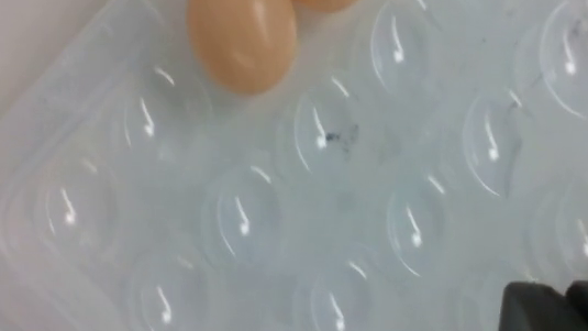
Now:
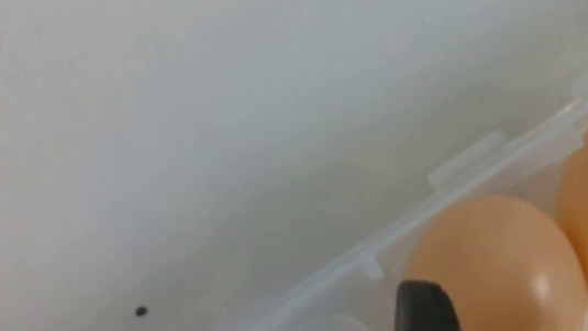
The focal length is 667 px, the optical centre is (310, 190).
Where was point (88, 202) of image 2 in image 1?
[4, 22]
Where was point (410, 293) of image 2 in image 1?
on the gripper
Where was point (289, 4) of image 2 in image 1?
out of view
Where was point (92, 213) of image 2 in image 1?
[9, 29]
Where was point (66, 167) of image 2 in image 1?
out of view
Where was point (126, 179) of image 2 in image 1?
[25, 1]
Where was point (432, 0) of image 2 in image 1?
out of view
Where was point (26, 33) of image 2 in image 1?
out of view
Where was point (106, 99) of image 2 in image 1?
out of view
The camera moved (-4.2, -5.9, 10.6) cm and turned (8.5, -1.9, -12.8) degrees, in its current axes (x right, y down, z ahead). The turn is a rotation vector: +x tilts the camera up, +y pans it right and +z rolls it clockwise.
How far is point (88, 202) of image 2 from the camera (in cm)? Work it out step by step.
Same point in image 1: (4, 22)
Lens distortion: small
Corrected for the turn = (4, 22) rotated by (-8.5, 1.9, 12.8) degrees = (71, 67)
Disparity in y = 67 - 202 = -135 px
Pixels from centre = 67 - 190 = -123 px
Depth = (focal length * move down - pixels from centre * move ahead) / disparity = (667 * (-5.9) - (-123) * 10.6) / (-135) = (-3935.3 - (-1303.8)) / (-135) = -2631.5 / (-135) = 19.5 cm
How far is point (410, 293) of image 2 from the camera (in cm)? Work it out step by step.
Same point in image 1: it moves with the camera, so can't triangulate
Depth by eye ~ 11.0 cm
